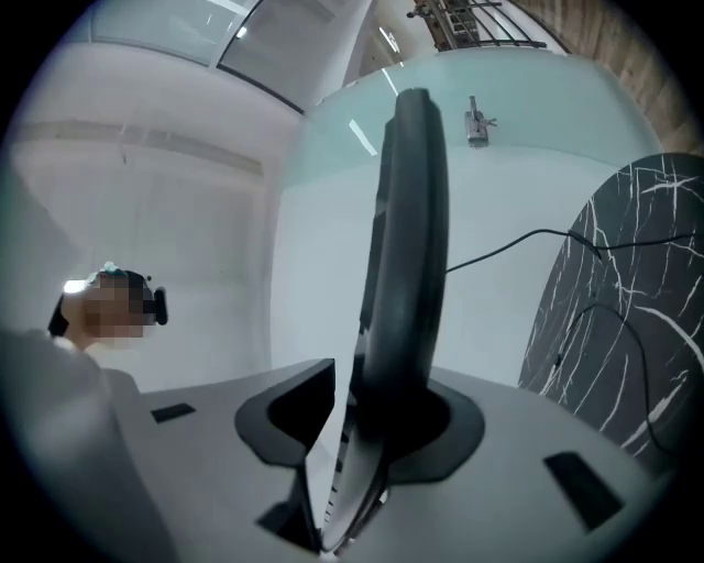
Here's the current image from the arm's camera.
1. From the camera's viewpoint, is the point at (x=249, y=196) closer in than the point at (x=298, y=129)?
No.
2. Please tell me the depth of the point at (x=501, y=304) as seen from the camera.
Its depth is about 0.53 m.
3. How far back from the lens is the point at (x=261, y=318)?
Depth: 1.90 m.
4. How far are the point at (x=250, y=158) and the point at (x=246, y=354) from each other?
That's roughly 2.76 m.
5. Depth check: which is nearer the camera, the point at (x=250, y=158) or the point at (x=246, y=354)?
The point at (x=250, y=158), it seems.
